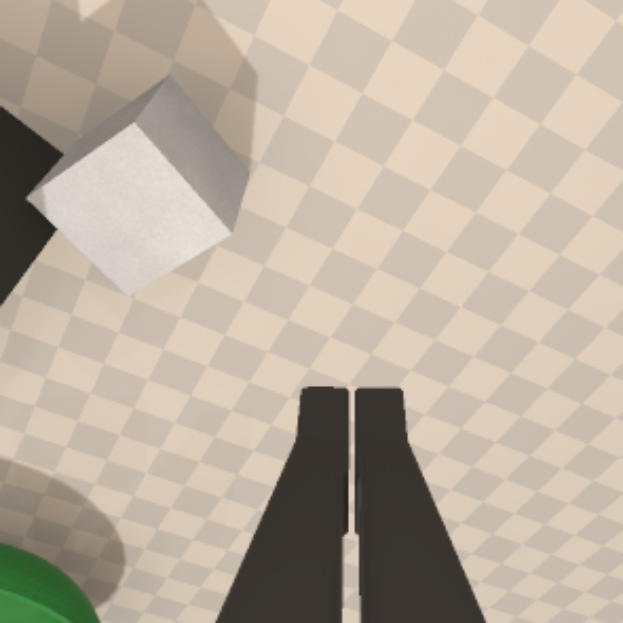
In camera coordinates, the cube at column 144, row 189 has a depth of 160 millimeters.
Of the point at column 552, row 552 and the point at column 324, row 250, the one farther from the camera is the point at column 552, row 552.
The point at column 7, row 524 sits 303 millimeters from the camera.
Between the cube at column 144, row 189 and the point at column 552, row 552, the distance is 247 millimeters.
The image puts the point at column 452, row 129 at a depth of 182 millimeters.
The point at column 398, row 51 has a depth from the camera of 169 millimeters.
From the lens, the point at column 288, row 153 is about 189 millimeters away.
